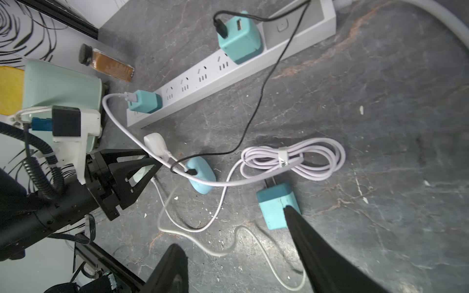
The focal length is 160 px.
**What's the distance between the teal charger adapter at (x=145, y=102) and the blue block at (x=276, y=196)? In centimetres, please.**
Roughly 28.7 cm

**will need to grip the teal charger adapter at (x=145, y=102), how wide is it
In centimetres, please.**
Roughly 4.2 cm

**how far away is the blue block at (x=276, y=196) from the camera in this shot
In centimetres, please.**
Roughly 20.5 cm

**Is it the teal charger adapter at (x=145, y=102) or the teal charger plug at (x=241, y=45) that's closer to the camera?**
The teal charger plug

